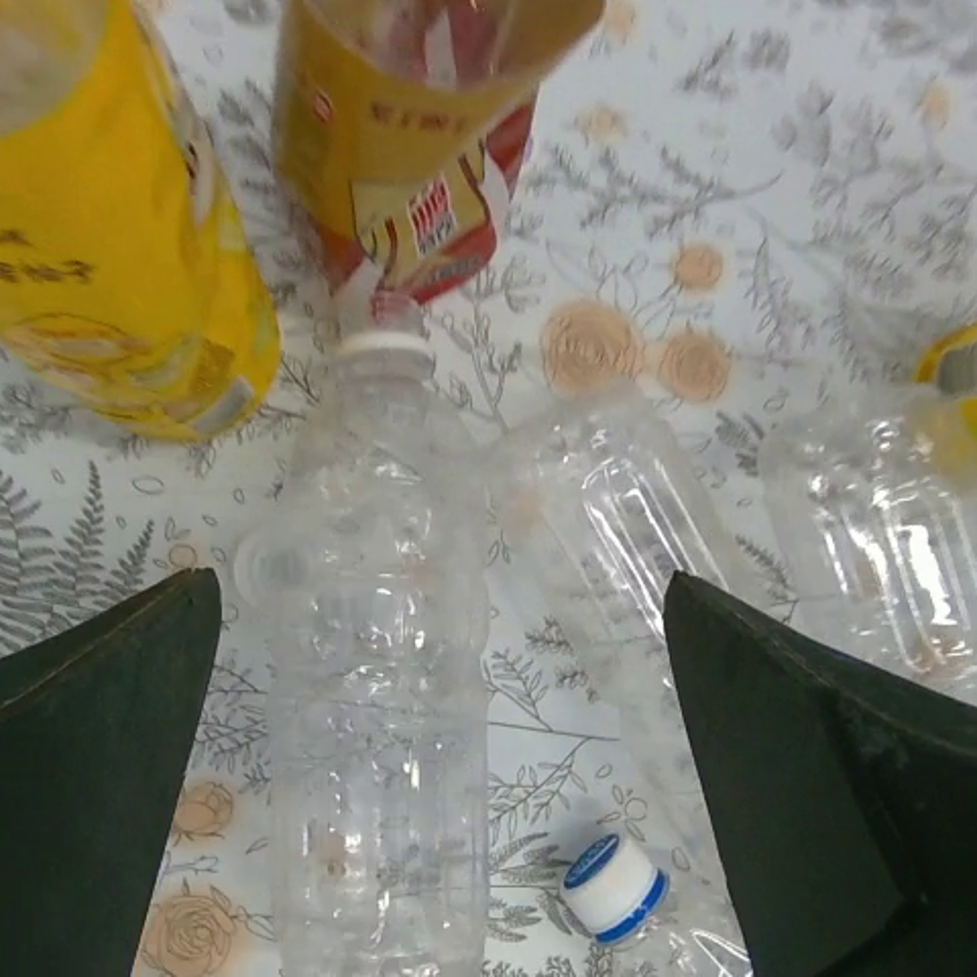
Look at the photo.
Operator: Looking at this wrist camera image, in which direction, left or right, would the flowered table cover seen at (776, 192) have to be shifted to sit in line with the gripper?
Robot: Left
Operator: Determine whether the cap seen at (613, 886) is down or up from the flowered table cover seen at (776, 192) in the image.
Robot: Down
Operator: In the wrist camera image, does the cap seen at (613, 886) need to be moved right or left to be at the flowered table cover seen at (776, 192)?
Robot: Right
